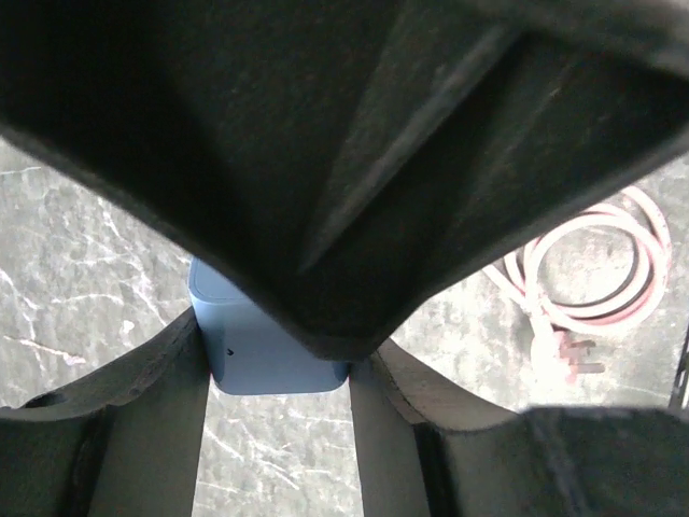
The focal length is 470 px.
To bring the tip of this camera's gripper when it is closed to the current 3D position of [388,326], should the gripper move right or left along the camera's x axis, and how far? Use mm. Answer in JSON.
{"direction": "right", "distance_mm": 27}

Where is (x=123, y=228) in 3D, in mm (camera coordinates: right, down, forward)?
(-204, -27, 410)

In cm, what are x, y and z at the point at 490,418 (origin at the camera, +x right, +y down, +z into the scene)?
(2.1, 2.3, 6.9)

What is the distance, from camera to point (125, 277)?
415mm

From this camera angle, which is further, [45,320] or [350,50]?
[45,320]

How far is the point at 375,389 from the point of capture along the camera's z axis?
0.293 ft

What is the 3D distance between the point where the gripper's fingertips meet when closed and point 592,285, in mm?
269

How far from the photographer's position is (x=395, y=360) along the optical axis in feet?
0.329

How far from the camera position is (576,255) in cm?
33.7

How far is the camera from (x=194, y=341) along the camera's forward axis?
0.112 m

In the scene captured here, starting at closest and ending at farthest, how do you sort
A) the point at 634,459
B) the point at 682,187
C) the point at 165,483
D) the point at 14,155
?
the point at 634,459
the point at 165,483
the point at 682,187
the point at 14,155

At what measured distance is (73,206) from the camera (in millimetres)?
420

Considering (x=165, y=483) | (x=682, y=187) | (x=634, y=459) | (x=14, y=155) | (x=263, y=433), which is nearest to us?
(x=634, y=459)

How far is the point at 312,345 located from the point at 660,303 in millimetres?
328

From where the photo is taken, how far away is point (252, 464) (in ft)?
1.336

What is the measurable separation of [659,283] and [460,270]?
0.321m

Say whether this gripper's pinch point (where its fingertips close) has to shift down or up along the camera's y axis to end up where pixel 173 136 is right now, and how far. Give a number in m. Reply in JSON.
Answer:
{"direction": "up", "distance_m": 0.032}

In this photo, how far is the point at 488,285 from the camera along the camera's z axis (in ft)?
1.152

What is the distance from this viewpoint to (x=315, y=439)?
392mm

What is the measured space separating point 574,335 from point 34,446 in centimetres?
35.8

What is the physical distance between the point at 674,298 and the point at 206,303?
33.6 centimetres

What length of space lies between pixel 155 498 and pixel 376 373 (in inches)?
1.84

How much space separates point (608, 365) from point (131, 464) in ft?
1.150

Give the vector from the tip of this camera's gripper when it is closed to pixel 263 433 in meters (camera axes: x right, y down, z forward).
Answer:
(-0.052, 0.135, 0.254)

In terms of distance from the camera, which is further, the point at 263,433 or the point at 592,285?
the point at 263,433

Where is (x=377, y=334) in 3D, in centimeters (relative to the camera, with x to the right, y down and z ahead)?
(0.6, 1.4, 8.5)

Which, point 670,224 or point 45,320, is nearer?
point 670,224
